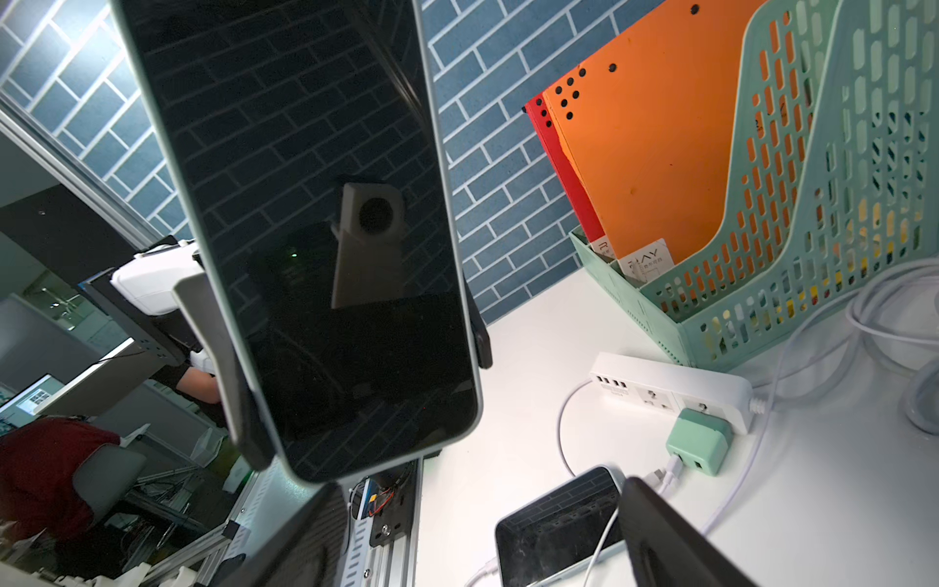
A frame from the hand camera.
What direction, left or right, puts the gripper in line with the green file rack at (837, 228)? right
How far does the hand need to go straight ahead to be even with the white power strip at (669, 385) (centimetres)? 20.0 centimetres
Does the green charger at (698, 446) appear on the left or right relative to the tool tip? right
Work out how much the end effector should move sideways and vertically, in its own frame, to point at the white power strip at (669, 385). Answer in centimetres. right: 19.7 centimetres, down: 13.0 centimetres
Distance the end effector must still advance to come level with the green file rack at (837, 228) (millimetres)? 236 millimetres
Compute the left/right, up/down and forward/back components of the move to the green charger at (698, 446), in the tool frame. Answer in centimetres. right: 20.4 centimetres, down: 15.5 centimetres, forward: 15.2 centimetres
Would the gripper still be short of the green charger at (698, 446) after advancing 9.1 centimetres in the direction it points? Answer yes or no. yes
